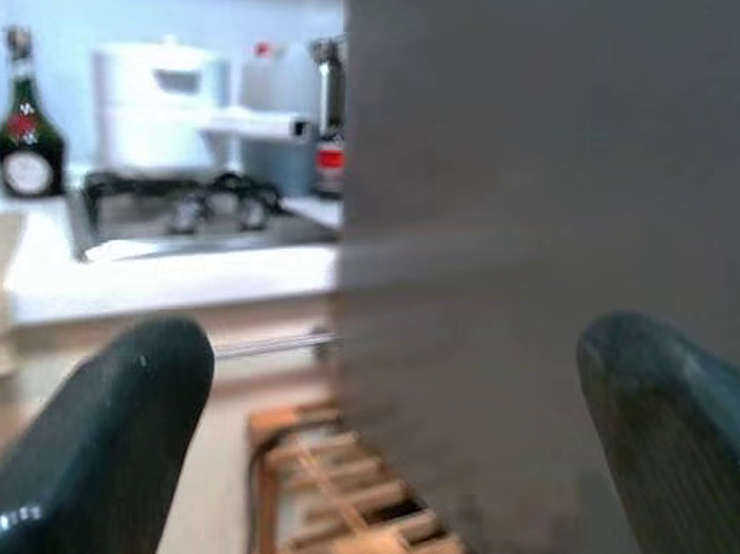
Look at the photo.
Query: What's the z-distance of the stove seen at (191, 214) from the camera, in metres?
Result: About 0.59 m
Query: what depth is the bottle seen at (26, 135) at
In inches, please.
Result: About 32 in
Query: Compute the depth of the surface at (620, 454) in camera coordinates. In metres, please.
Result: About 0.09 m
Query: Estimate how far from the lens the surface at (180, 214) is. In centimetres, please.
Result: About 59 cm
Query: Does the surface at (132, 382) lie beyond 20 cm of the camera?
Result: No
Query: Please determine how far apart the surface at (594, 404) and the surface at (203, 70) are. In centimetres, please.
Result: About 78 cm
